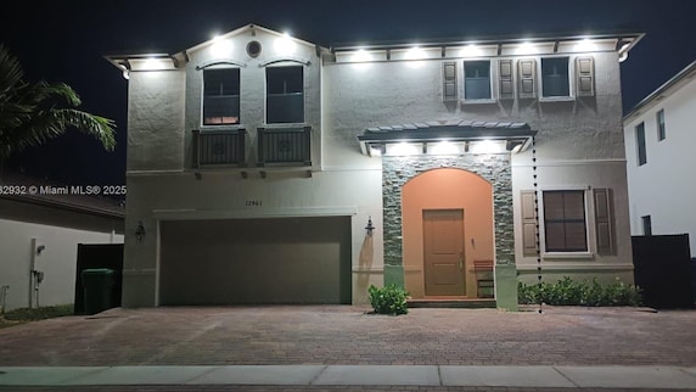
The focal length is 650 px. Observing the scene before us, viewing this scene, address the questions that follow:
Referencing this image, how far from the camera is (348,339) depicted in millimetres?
11067

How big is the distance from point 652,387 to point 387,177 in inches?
359

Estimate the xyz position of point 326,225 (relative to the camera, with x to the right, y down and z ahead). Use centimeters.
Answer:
(-55, 77, 1689)

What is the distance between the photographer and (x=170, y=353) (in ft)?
34.0

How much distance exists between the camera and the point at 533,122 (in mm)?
16231

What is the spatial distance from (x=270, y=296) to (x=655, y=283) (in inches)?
368

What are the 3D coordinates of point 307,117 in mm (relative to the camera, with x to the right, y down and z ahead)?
(-1039, -2003, 16664)

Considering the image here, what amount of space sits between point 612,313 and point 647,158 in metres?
9.74

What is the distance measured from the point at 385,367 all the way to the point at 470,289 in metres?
7.90

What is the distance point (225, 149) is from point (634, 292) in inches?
416

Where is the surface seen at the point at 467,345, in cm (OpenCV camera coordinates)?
(189, 235, 1030)

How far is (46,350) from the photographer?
11038 millimetres

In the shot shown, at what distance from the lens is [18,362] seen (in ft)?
33.3

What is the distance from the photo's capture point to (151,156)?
17.3 m

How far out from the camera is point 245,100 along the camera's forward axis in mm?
16957

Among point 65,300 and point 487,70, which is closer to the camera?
point 487,70

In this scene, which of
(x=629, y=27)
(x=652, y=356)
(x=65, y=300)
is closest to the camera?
(x=652, y=356)

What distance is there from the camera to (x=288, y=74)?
1709cm

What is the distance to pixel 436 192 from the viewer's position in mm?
16804

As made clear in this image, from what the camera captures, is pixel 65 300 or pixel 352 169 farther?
pixel 65 300

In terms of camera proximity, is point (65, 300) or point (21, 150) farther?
point (65, 300)

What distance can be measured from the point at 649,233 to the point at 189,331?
1679cm

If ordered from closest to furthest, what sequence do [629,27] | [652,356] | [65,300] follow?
[652,356], [629,27], [65,300]
